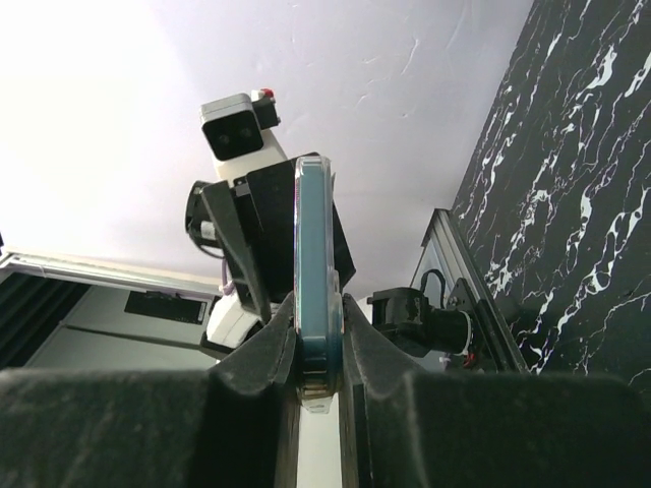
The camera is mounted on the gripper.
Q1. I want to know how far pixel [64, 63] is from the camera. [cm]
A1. 69.5 centimeters

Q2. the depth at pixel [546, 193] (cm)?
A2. 46.0 centimeters

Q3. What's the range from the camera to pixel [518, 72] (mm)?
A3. 578 millimeters

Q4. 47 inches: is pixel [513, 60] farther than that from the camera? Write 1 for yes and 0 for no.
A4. 0

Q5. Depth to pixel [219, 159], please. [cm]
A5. 32.4 centimeters

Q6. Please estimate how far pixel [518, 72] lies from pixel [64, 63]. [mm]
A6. 755 millimeters

